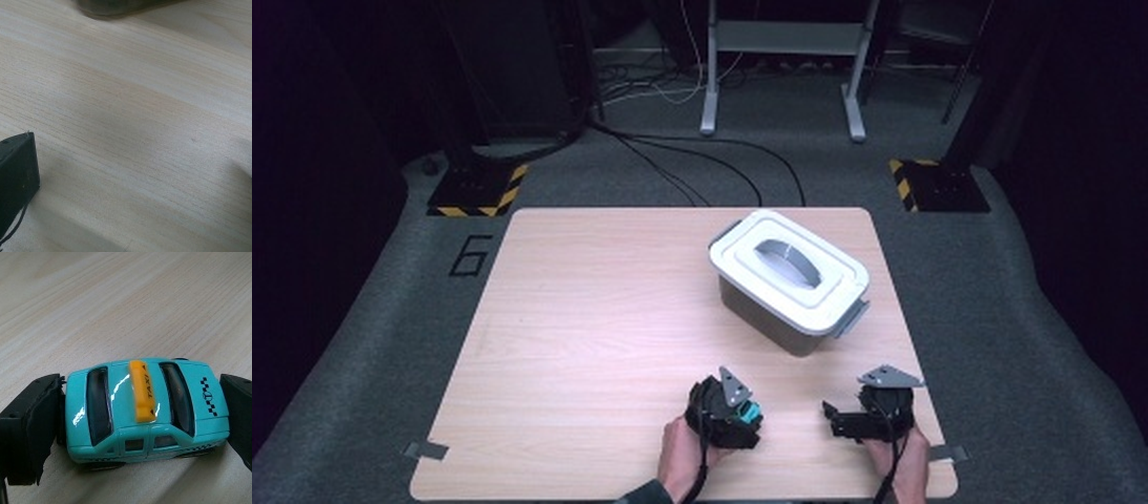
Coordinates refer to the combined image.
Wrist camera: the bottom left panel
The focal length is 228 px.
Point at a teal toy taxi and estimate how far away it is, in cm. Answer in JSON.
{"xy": [147, 409], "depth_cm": 6.5}
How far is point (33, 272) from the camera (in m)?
0.146
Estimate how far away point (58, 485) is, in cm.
9.1
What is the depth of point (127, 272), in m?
0.144
